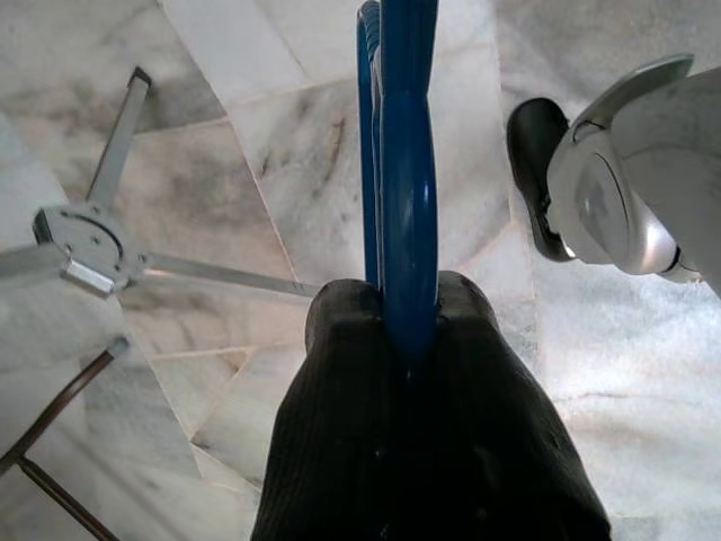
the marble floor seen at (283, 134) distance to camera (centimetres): 60.2
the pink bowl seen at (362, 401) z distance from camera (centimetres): Not in frame.
